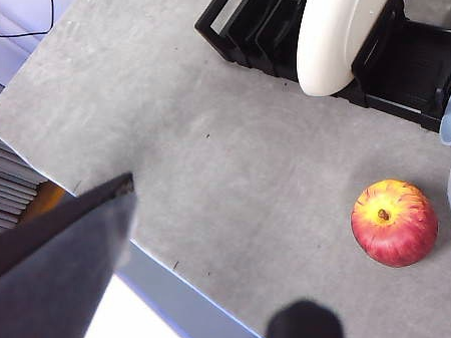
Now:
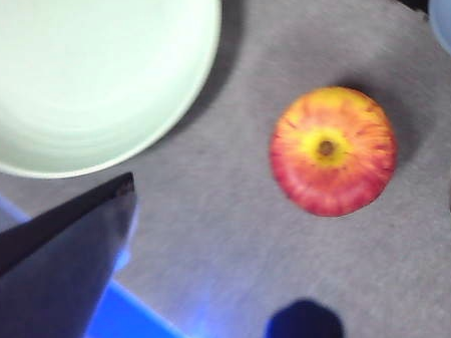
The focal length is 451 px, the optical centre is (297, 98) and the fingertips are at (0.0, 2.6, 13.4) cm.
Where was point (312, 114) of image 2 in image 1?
[371, 194]
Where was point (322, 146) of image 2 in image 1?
[379, 212]
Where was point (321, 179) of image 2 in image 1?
[381, 232]
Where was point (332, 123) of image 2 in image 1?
[383, 198]
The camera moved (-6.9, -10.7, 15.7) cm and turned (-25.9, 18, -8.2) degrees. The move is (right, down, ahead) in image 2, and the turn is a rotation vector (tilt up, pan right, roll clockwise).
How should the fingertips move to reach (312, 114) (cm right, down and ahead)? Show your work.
Same point in image 1: (371, 194)
Lens distortion: small
Corrected for the turn = (371, 194) rotated by (25.9, -18, 8.2) degrees = (227, -15)
Disparity in y = -15 - 114 = -129 px
Pixels from centre = -15 - 98 = -113 px
Depth = (focal length * move down - pixels from centre * move ahead) / disparity = (451 * (-10.7) - (-113) * 15.7) / (-129) = (-4825.7 - (-1774.1)) / (-129) = -3051.6 / (-129) = 23.7 cm
Right of the camera = (x - centre x) * depth / focal length = (312 - 297) * 23.7 / 451 = 0.8 cm
Down from the camera = (y - centre y) * depth / focal length = (114 - 98) * 23.7 / 451 = 0.8 cm
From the fingertips = (right, down, depth) - fingertips = (0.8, 0.8, 23.7) - (0.0, 2.6, 13.4) = (0.8, -1.8, 10.3) cm
If I closed now, would that point be between the fingertips? no
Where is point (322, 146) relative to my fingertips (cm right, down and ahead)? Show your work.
Same point in image 1: (379, 212)
Lens distortion: small
Corrected for the turn = (379, 212) rotated by (25.9, -18, 8.2) degrees = (232, 3)
Disparity in y = 3 - 146 = -143 px
Pixels from centre = 3 - 98 = -95 px
Depth = (focal length * move down - pixels from centre * move ahead) / disparity = (451 * (-10.7) - (-95) * 15.7) / (-143) = (-4825.7 - (-1491.5)) / (-143) = -3334.2 / (-143) = 23.3 cm
Right of the camera = (x - centre x) * depth / focal length = (322 - 297) * 23.3 / 451 = 1.3 cm
Down from the camera = (y - centre y) * depth / focal length = (146 - 98) * 23.3 / 451 = 2.5 cm
From the fingertips = (right, down, depth) - fingertips = (1.3, 2.5, 23.3) - (0.0, 2.6, 13.4) = (1.3, -0.1, 9.9) cm
If I closed now, would that point be between the fingertips? no
